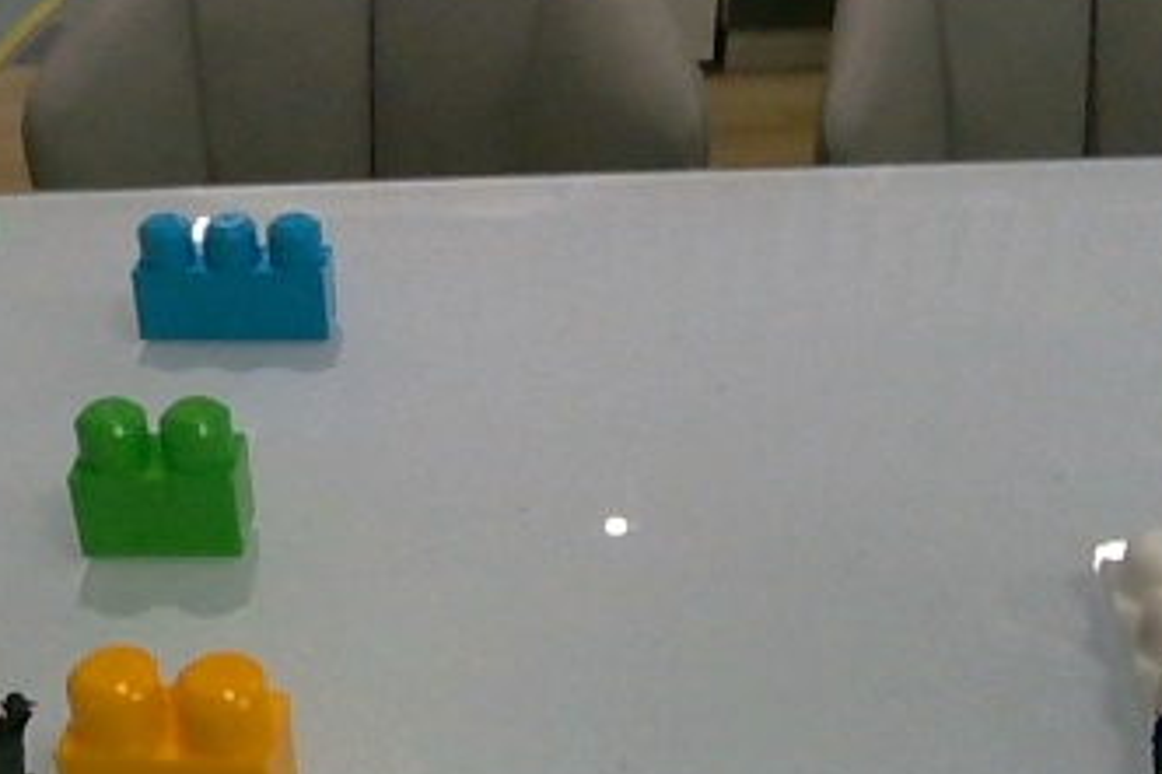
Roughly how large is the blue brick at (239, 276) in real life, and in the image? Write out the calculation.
Actual span ≈ 9.9 cm
Endpoints: (134, 276), (330, 276)
Span in the image = 330 - 134 = 196 px
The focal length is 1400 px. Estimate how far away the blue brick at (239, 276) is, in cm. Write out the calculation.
Depth = focal length * actual span / span in the image = 1400 * 9.9 / 196 = 70.7 cm
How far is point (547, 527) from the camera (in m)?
0.566
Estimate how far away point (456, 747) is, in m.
0.459
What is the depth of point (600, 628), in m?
0.510
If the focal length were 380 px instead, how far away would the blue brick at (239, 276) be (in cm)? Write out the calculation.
Depth = focal length * actual span / span in the image = 380 * 9.9 / 196 = 19.2 cm
